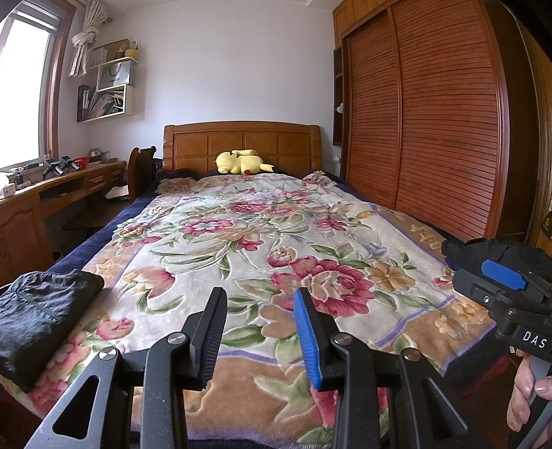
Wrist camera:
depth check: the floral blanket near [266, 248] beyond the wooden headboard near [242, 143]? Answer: nope
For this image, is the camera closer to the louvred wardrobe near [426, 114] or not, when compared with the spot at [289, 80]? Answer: yep
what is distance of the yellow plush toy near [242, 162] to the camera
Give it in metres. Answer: 1.736 m
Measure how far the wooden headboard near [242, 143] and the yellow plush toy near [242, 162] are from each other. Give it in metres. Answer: 0.245 m
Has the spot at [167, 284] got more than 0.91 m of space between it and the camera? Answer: nope
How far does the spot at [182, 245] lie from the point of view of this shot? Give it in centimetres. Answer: 68.3 cm
